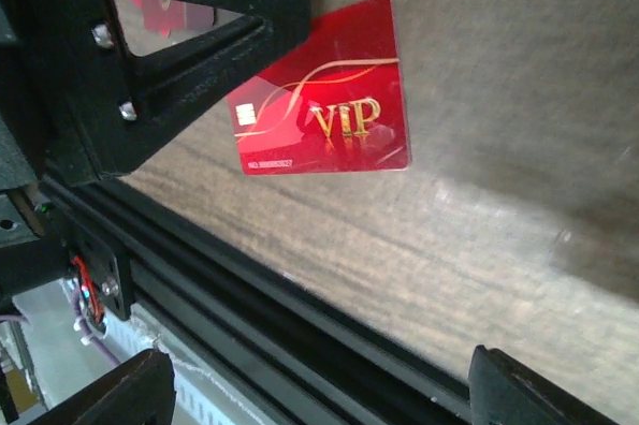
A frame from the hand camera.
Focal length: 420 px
Which way should you move, and how far in each direction, so you point directly at the red VIP card seen at (322,111), in cm? Round it.

right by 0 cm and up by 4 cm

How far does the hand have to reach forward to get level with the red VIP card seen at (322,111), in cm? Round it.

~8 cm

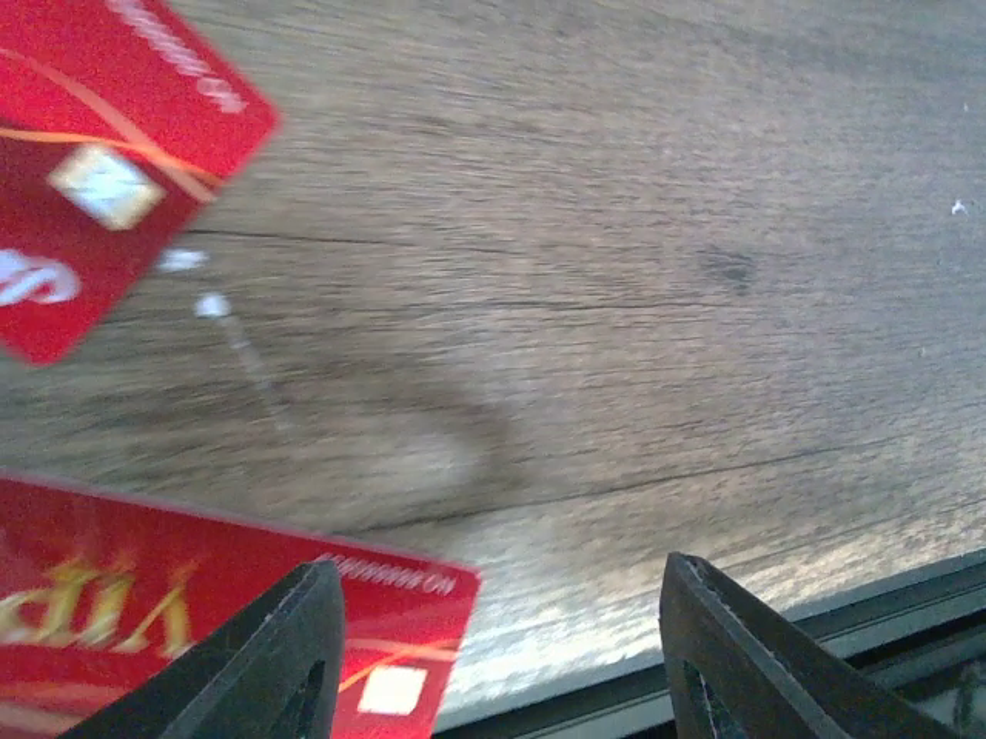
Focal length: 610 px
Which way should you move, and how far in each direction, so you point directly at the red card seen at (128,123), in cm? Round it.

left by 6 cm and up by 7 cm

